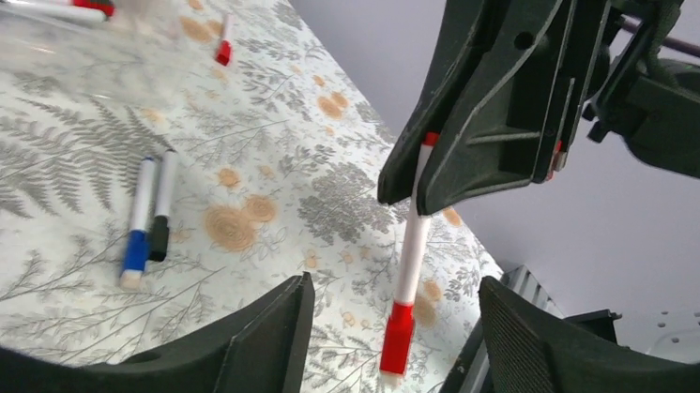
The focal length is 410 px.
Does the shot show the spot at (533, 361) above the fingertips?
Nope.
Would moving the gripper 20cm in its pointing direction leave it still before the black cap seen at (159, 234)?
nope
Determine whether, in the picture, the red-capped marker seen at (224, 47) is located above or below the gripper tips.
In the picture, the red-capped marker seen at (224, 47) is above the gripper tips.
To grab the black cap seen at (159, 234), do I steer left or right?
Confirmed: left.
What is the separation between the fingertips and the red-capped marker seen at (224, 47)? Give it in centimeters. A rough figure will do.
43cm away.
